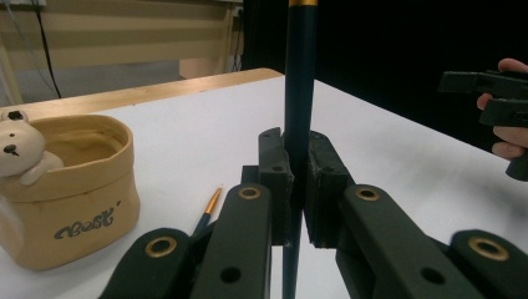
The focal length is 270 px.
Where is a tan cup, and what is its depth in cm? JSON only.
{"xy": [66, 214], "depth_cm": 15.8}
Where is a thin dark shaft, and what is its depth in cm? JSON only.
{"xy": [294, 145], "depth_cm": 9.1}
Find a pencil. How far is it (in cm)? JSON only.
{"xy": [206, 216], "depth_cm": 22.7}
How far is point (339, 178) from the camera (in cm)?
7.8
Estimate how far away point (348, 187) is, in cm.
7.8
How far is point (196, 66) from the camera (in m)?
2.114
